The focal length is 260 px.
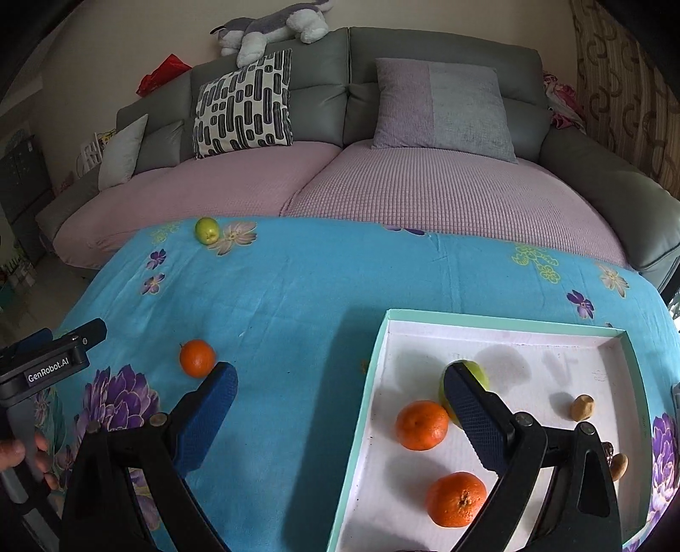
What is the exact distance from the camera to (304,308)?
25.9 centimetres

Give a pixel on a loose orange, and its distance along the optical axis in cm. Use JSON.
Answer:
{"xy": [196, 358], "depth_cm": 20.2}

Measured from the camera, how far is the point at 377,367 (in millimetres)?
184

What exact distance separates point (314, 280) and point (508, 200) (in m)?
0.381

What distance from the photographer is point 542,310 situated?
224 millimetres

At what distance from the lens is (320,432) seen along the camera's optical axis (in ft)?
0.569

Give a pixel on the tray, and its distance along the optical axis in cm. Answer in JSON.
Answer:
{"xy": [506, 324], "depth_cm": 19.4}

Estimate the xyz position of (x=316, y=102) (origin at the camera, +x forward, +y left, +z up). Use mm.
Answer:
(736, 78, 665)

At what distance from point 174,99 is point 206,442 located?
1.507 metres

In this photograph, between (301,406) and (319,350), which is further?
(319,350)

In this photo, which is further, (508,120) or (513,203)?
(508,120)

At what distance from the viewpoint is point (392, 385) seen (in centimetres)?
19.3

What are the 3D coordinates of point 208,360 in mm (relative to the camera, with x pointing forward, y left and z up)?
(210, 117, -62)

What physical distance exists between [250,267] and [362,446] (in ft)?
0.799

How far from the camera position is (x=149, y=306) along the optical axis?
275 millimetres

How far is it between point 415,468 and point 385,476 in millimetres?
22

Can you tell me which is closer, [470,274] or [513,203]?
[470,274]

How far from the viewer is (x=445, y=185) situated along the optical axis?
42.4 cm

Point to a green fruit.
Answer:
[478,374]

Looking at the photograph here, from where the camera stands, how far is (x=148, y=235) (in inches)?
15.74
